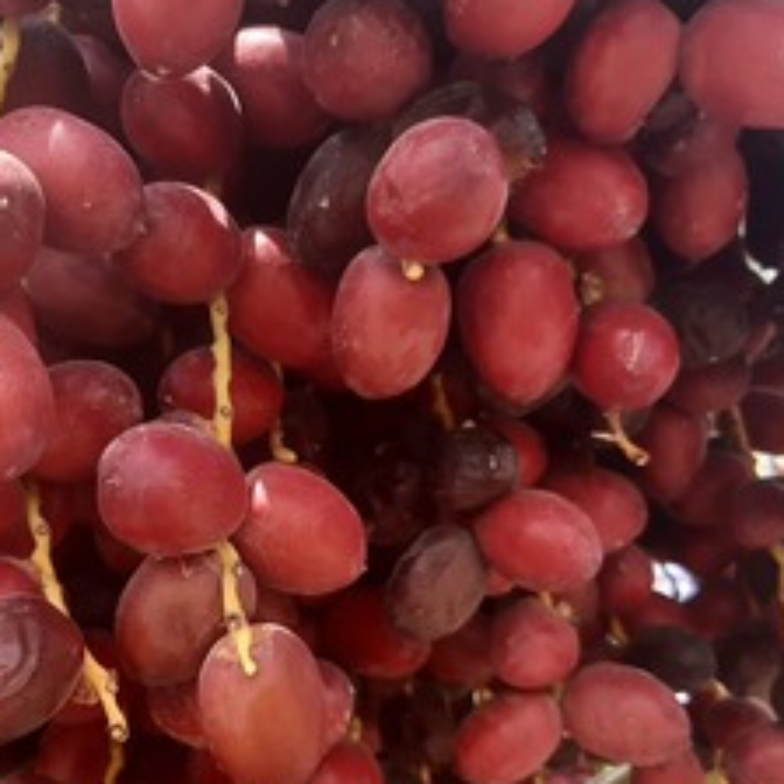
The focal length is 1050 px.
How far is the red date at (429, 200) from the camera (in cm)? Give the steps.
Opposite edges: (438, 117), (438, 264)
True span ≈ 3.2 cm
Apparent span = 264 - 117 = 147 px
Distance from the camera = focal length · true span / apparent span = 1050 · 3.2 / 147 = 22.9 cm
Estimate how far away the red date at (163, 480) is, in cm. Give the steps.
Opposite edges: (96, 490), (248, 490)
True span ≈ 3.3 cm
Apparent span = 248 - 96 = 152 px
Distance from the camera = focal length · true span / apparent span = 1050 · 3.3 / 152 = 22.8 cm
